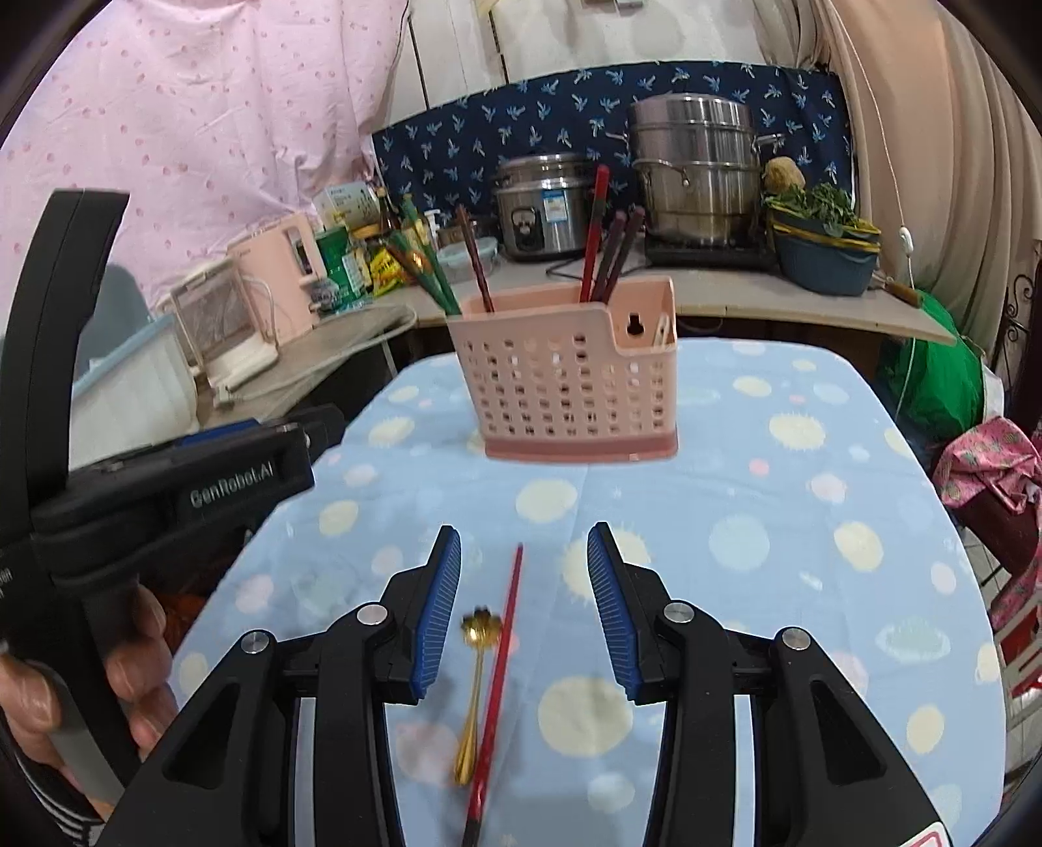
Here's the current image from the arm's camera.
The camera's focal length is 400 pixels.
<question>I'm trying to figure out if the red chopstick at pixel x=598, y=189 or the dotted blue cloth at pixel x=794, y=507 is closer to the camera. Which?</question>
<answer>The red chopstick.</answer>
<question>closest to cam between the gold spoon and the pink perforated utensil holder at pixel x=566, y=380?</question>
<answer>The gold spoon.</answer>
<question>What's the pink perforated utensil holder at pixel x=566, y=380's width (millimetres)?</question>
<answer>179 millimeters.</answer>
